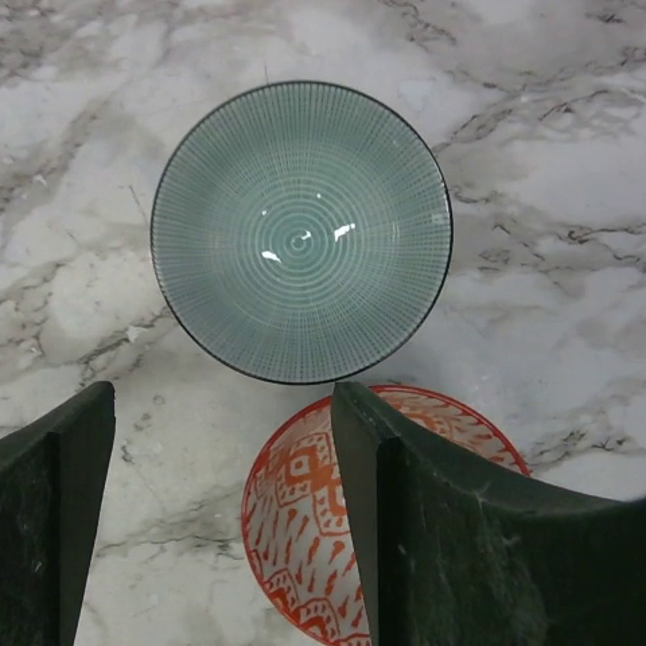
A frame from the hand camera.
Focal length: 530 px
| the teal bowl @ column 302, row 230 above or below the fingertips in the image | above |
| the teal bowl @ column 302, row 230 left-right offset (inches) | right 1.3 |
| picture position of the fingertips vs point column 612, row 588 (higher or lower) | higher |
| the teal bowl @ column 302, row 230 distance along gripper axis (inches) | 4.4 |
